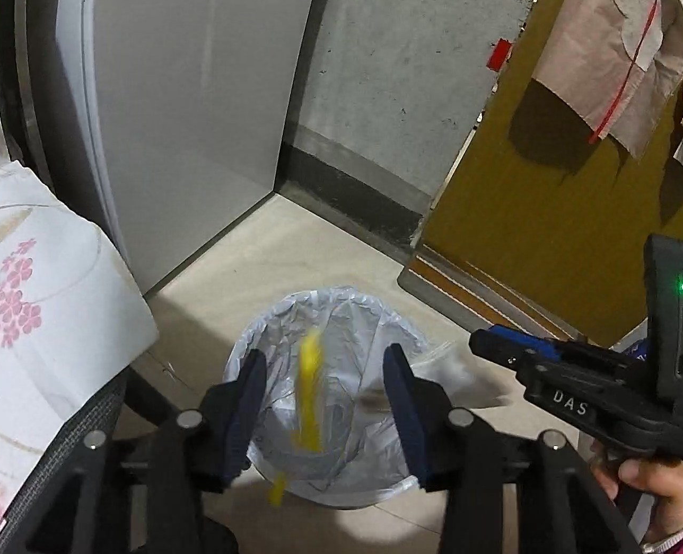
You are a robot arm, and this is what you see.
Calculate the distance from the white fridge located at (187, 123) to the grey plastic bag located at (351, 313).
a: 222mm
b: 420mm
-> b
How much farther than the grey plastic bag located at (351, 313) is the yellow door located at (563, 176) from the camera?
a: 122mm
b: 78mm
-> a
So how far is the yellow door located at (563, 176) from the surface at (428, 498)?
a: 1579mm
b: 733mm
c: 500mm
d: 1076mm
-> b
